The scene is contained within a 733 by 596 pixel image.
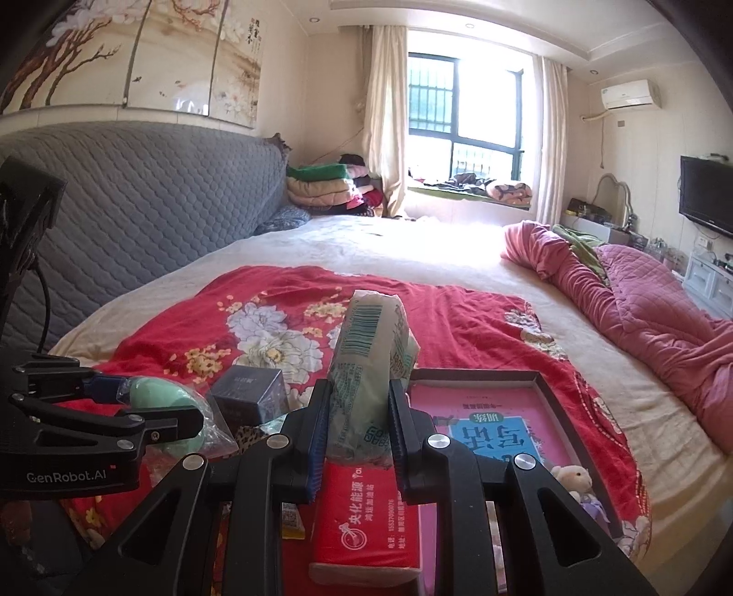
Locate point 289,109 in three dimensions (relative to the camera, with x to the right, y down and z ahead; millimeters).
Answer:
(-659, -1888, 2061)

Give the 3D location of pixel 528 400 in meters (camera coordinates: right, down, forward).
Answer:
(0.252, 0.130, 0.358)

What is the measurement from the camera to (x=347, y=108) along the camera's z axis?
2.359 meters

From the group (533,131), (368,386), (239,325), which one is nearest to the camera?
(368,386)

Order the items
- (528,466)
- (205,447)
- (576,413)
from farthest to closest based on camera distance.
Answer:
(576,413), (205,447), (528,466)

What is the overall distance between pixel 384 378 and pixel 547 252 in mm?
1037

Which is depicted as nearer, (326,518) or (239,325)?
(326,518)

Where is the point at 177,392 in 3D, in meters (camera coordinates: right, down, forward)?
(-0.105, 0.044, 0.132)

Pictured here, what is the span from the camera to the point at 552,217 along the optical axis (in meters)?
2.397

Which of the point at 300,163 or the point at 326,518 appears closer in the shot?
the point at 326,518

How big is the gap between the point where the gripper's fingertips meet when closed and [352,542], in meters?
0.107

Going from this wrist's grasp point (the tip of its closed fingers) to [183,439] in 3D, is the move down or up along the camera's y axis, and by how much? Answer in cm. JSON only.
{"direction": "down", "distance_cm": 3.4}

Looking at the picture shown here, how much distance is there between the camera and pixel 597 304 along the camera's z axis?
60.4 centimetres

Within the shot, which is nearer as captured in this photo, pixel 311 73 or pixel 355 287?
pixel 355 287

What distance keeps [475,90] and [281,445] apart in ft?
13.680

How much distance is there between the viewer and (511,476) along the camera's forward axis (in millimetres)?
62

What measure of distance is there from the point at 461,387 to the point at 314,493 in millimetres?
360

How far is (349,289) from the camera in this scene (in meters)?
0.684

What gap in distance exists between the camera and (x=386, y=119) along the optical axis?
2.252m

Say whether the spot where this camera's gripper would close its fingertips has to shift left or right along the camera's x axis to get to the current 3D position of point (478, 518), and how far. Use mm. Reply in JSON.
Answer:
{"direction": "right", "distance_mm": 25}

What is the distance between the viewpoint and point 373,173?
2.505 metres

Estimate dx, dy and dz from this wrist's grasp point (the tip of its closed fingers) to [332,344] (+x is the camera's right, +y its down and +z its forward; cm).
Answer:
(-5.2, 1.7, 37.1)

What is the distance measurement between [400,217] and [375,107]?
1173 mm

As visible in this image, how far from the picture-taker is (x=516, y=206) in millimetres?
2622

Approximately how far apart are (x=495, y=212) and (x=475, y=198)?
0.260m

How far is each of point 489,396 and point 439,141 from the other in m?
3.623

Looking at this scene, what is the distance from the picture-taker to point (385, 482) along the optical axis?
0.591ft
